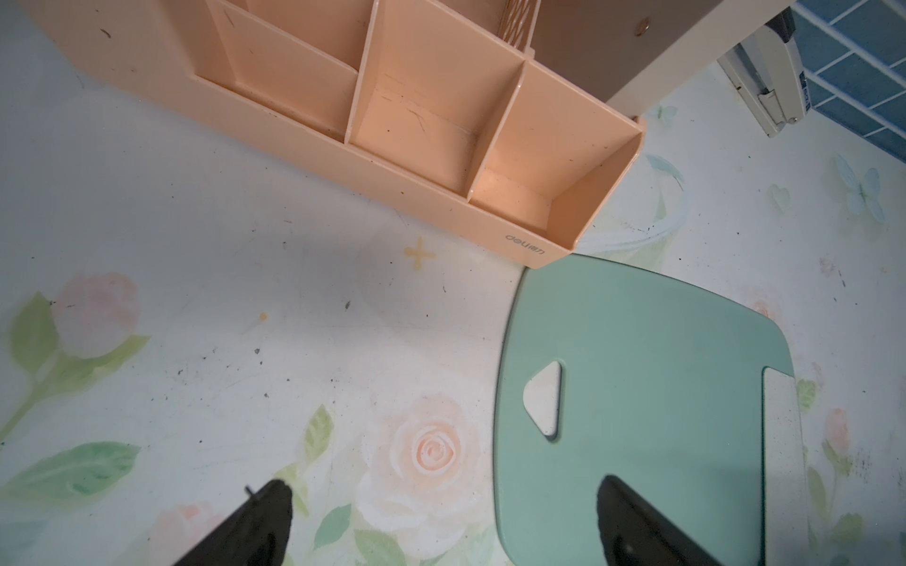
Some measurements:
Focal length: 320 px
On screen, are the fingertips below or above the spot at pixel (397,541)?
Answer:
above
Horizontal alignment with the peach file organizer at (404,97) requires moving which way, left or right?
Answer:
left
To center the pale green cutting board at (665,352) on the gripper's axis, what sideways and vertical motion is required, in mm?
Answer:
right by 206 mm / down by 91 mm
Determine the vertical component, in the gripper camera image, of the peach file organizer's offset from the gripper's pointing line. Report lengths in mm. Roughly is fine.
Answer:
up by 103 mm
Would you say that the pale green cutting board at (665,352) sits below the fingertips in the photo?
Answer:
no
